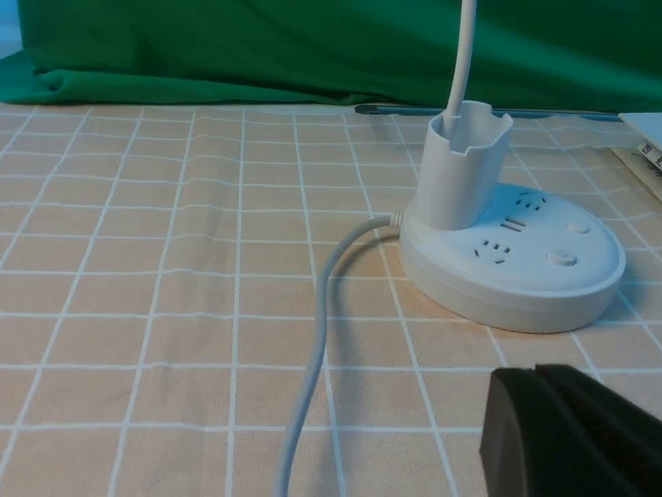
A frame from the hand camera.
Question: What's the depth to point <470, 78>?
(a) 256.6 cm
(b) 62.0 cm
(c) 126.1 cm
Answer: (b) 62.0 cm

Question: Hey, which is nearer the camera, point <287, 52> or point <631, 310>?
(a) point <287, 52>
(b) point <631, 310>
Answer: (b) point <631, 310>

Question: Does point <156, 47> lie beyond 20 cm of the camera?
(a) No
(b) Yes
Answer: (b) Yes

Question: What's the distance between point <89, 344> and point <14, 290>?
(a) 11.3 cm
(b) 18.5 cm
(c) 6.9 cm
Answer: (c) 6.9 cm

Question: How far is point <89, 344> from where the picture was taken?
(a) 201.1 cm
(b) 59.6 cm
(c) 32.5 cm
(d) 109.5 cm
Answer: (c) 32.5 cm

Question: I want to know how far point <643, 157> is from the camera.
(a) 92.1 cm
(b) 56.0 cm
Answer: (b) 56.0 cm

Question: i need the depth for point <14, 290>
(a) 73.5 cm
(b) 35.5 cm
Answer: (b) 35.5 cm

